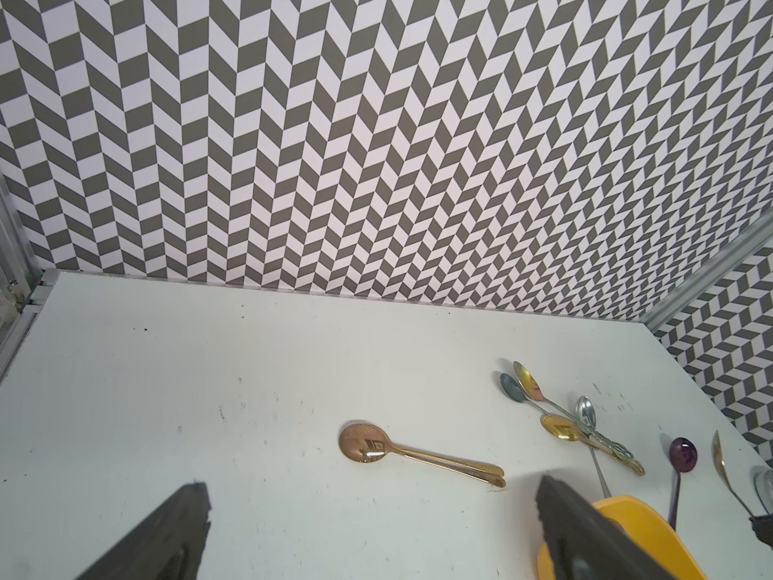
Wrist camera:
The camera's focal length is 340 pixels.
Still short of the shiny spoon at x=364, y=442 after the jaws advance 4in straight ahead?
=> yep
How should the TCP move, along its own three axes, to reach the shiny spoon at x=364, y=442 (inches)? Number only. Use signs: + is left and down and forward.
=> [-0.8, 9.4, 8.5]
